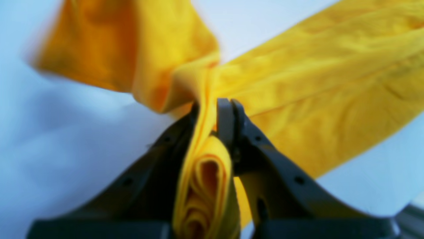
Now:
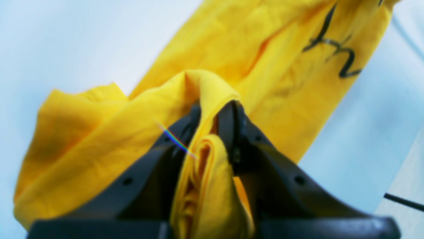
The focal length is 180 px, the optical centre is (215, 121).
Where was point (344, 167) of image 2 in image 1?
out of view
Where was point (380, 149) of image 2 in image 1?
out of view
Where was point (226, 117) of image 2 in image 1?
moved
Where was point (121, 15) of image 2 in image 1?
out of view
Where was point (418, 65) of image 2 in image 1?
out of view
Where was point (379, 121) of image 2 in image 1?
out of view
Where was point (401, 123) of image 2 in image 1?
out of view
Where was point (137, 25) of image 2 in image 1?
out of view
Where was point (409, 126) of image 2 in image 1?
out of view
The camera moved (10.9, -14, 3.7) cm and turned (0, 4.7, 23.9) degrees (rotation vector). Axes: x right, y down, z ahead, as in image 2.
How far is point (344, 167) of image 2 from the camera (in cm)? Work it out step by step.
Same point in image 1: out of view, so can't triangulate
Depth ~ 16.7 cm
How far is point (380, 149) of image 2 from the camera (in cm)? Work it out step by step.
Same point in image 1: out of view, so can't triangulate
Depth ~ 16.9 cm
